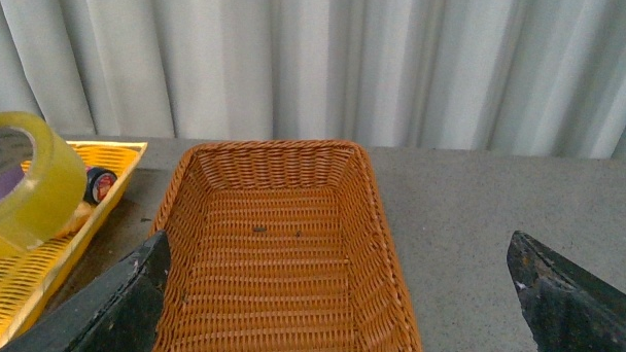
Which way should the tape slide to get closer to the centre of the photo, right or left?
right
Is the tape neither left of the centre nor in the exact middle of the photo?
no
